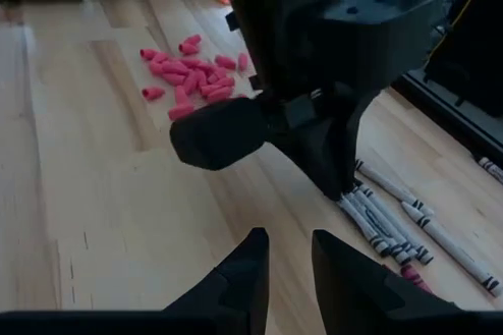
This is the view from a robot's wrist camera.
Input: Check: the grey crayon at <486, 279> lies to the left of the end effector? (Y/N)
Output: N
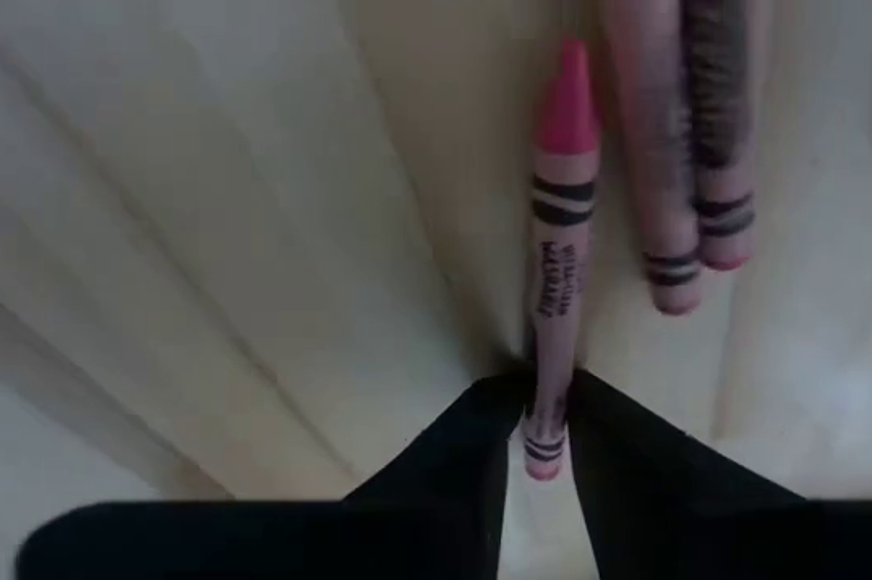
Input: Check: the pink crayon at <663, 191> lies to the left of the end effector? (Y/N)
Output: N
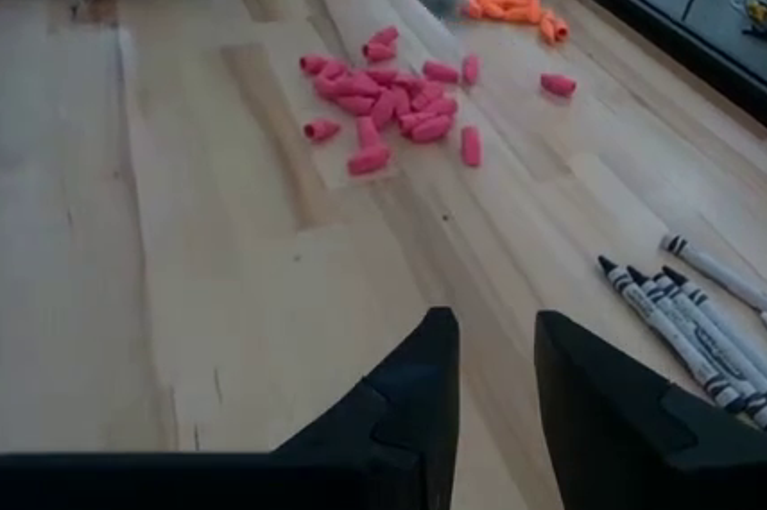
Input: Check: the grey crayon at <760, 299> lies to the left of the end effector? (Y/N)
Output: N
